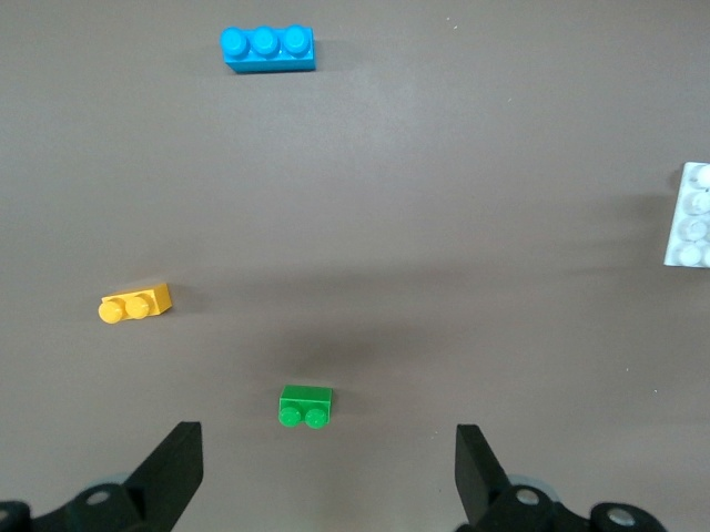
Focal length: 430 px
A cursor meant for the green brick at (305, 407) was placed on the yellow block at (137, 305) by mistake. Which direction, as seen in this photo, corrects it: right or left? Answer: right
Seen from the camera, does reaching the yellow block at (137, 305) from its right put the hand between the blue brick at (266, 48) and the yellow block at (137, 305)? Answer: yes
